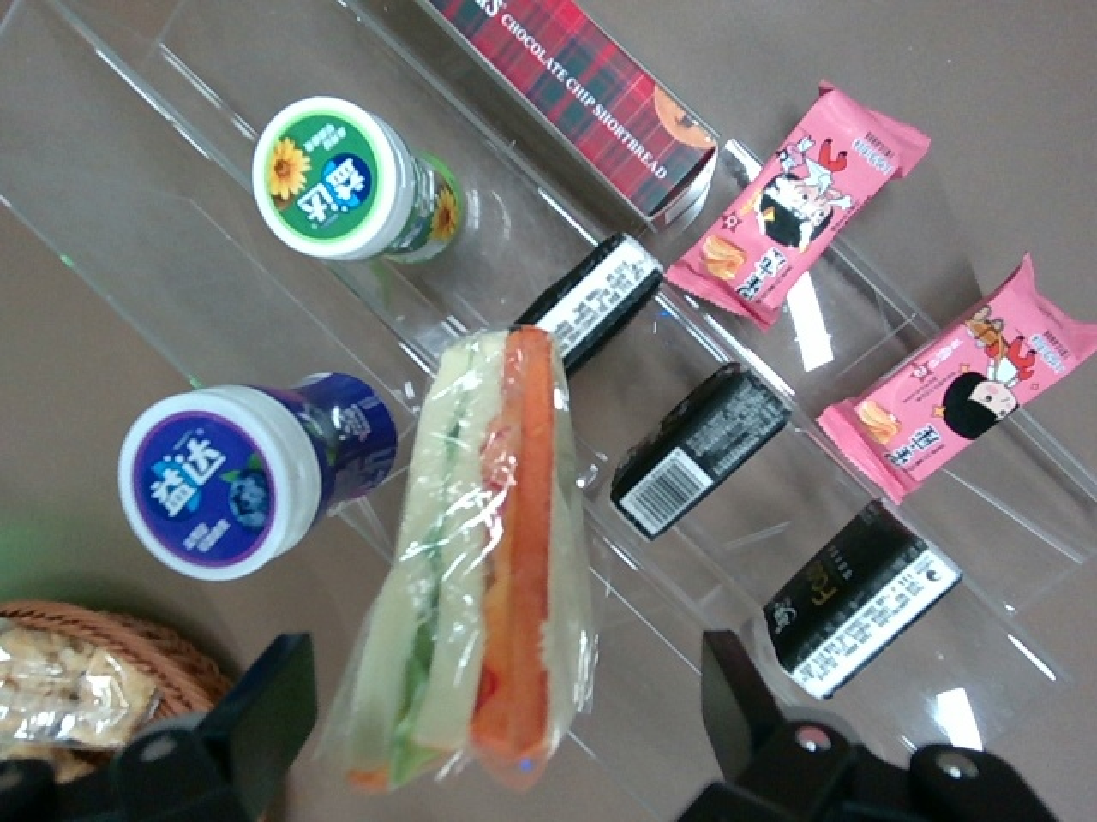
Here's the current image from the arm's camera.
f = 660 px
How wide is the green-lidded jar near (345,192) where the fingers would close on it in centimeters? roughly 5.2 centimetres
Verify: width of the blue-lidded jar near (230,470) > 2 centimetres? yep
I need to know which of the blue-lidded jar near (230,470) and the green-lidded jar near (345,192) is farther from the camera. the green-lidded jar
